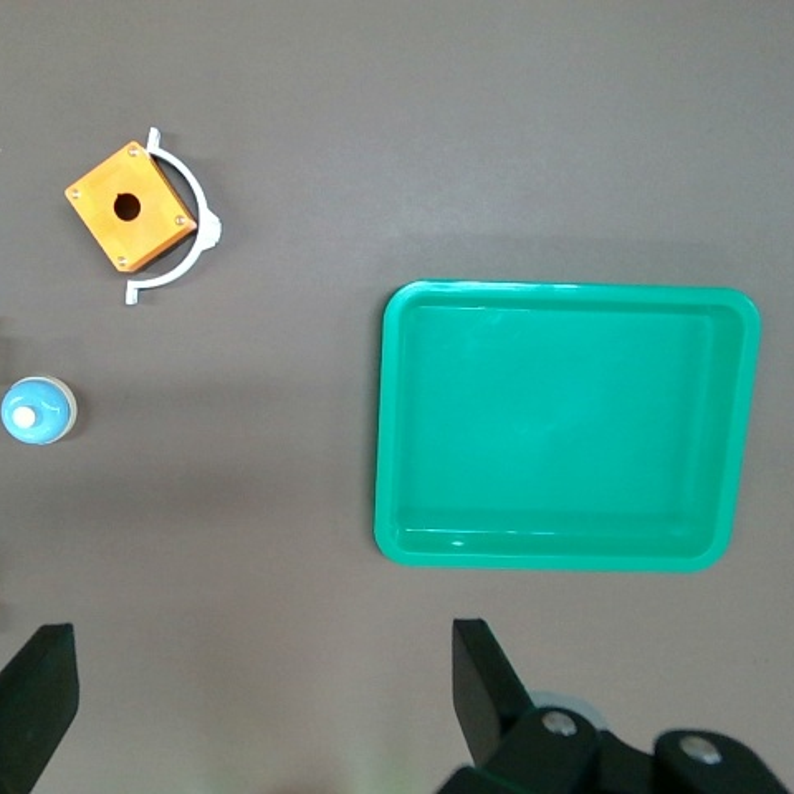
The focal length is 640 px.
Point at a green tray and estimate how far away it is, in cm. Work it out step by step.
Position in the image: (564, 420)
Opposite edges: (380, 422), (745, 430)
Apparent size = √((745 − 380)² + (430 − 422)²) = 365 px
Physical size ≈ 32.9 cm
Distance = focal length × physical size ÷ apparent size = 640 × 32.9 ÷ 365 = 57.7 cm
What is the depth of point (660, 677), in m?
0.646
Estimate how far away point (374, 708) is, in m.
0.655
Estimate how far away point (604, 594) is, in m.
0.631
